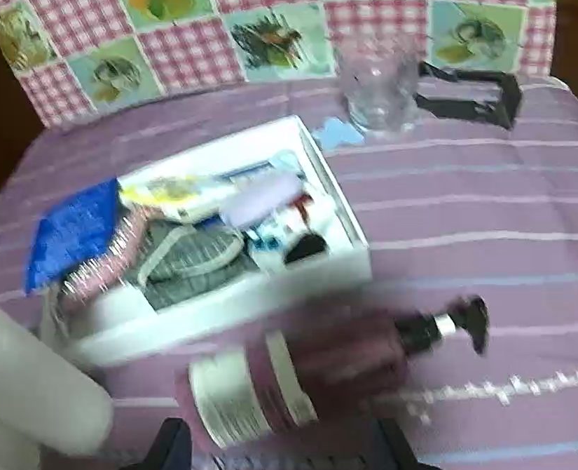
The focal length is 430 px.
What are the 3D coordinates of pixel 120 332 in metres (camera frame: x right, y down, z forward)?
(-0.121, 0.066, 0.285)

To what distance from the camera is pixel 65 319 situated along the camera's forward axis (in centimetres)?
33.8

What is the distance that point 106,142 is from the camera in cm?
58.3

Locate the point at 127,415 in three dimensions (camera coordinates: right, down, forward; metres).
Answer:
(-0.120, 0.128, 0.279)

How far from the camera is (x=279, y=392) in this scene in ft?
0.715

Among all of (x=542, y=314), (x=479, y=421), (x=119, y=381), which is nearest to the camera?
(x=479, y=421)

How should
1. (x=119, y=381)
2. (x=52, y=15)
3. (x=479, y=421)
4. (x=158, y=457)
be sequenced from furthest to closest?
(x=52, y=15) → (x=119, y=381) → (x=479, y=421) → (x=158, y=457)

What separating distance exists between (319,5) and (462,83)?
19.8cm

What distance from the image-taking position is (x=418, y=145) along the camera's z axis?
0.420 m

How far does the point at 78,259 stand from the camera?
0.342 m

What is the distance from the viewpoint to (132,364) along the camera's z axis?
1.015ft

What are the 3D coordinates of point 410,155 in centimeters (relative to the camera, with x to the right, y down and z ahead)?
(11.9, -8.1, 41.0)

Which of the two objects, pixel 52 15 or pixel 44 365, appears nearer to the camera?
pixel 44 365

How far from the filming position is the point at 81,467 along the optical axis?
255mm

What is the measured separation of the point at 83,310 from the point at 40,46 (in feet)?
1.416

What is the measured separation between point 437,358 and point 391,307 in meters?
0.051

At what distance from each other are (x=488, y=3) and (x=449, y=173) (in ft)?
0.817

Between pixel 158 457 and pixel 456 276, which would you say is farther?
pixel 456 276

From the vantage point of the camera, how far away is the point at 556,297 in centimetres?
27.1

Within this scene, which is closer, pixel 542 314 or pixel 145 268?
pixel 542 314

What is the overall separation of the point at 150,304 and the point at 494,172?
1.069ft

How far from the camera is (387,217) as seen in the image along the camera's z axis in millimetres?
358

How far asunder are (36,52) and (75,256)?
40.0cm
